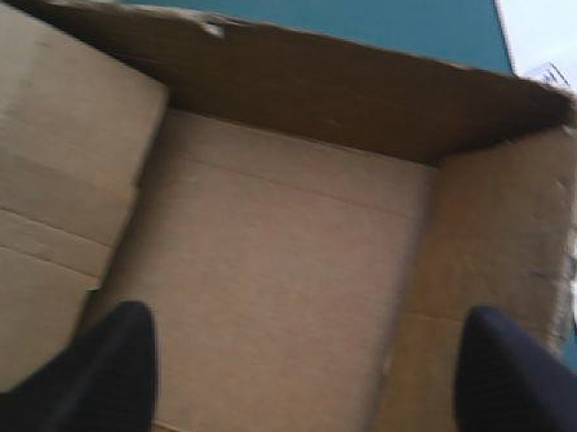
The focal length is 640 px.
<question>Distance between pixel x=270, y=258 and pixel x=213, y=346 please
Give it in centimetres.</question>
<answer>5.3 centimetres</answer>
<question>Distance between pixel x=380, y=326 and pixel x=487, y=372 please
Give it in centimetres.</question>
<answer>22.2 centimetres</answer>
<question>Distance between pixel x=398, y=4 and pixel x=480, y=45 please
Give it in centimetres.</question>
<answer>5.3 centimetres</answer>
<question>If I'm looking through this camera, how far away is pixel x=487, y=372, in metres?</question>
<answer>0.105 metres</answer>
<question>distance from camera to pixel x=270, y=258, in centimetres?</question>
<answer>33.9 centimetres</answer>
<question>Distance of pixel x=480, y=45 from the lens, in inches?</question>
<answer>14.0 inches</answer>
